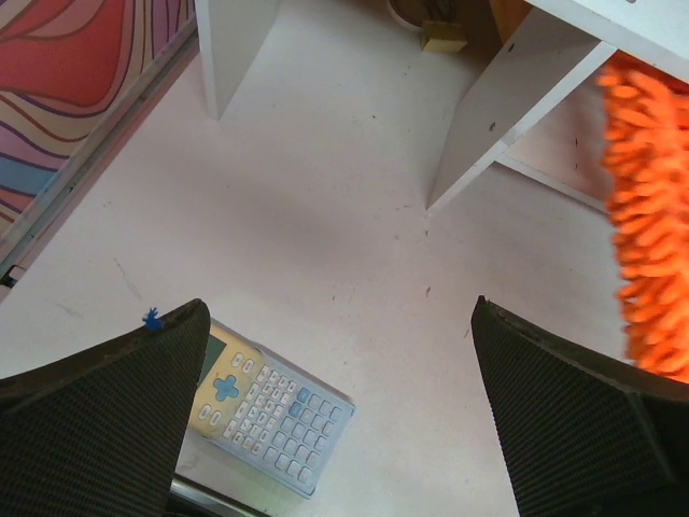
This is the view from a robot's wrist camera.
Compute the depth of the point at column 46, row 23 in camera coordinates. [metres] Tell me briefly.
The point at column 46, row 23 appears at a camera distance of 0.335 metres.
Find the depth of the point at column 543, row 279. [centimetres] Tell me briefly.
The camera sees the point at column 543, row 279 at a depth of 46.0 centimetres.
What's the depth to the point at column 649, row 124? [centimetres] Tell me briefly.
The range from the camera to the point at column 649, row 124 is 26.5 centimetres.
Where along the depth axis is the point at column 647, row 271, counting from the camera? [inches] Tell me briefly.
From the lens, the point at column 647, row 271 is about 10.4 inches away.
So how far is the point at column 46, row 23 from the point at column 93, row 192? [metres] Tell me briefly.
The point at column 46, row 23 and the point at column 93, row 192 are 0.136 metres apart.
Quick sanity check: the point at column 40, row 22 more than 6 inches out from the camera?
yes
